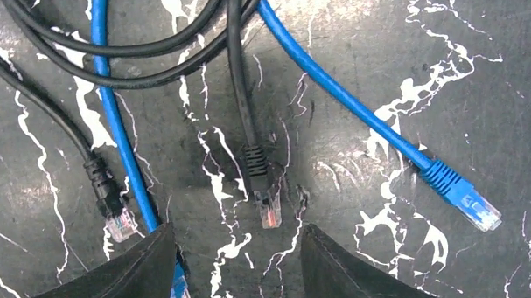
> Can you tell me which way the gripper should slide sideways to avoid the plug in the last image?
left
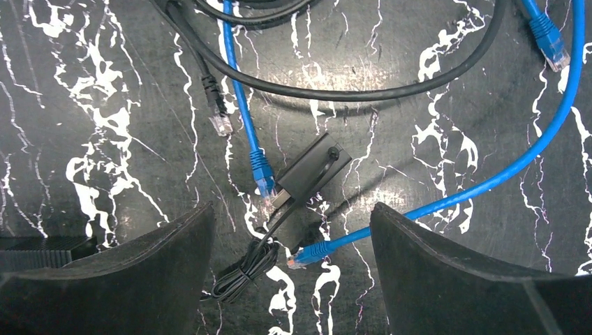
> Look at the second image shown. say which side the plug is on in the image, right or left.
right
